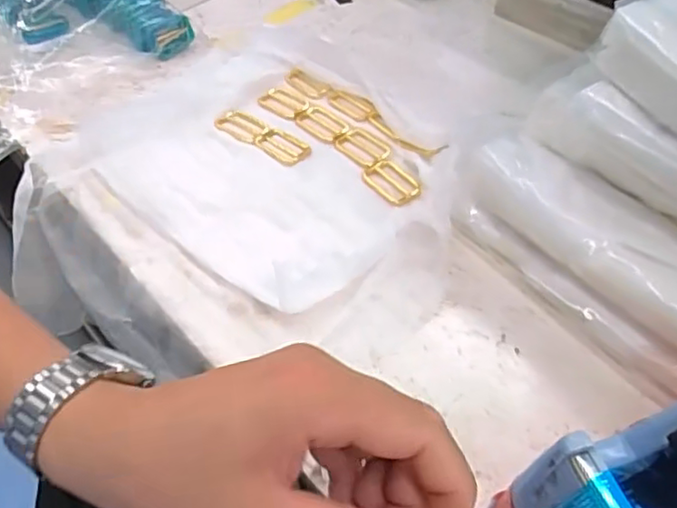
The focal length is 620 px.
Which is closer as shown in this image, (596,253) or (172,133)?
(596,253)

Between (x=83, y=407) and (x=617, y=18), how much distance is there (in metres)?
0.34

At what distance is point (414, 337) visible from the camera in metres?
0.41

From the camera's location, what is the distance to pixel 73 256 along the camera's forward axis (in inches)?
18.72

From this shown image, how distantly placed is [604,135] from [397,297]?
16.0 centimetres

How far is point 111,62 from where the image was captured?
1.917 feet

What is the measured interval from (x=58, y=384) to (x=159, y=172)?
0.797ft

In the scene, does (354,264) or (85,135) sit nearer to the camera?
(354,264)

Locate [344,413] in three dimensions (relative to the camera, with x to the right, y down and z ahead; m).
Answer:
(0.002, 0.059, 0.235)

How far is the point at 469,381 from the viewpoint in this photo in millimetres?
392

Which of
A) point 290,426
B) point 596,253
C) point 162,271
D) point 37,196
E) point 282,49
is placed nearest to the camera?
point 290,426

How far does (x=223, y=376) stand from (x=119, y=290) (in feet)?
0.72

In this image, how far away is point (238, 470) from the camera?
23.1cm

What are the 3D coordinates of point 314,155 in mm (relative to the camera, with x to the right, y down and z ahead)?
(-20, -82, 515)

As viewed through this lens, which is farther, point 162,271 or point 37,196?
point 37,196

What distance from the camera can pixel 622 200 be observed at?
407 mm

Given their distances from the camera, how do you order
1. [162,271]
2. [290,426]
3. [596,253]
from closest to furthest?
[290,426], [596,253], [162,271]

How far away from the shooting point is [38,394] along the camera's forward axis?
0.875ft

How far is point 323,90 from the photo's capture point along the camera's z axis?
56.7cm

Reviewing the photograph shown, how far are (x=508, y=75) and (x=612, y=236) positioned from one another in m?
0.26

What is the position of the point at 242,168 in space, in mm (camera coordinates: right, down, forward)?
(-78, -69, 495)

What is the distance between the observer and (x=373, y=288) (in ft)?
1.37

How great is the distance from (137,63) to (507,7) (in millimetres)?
384
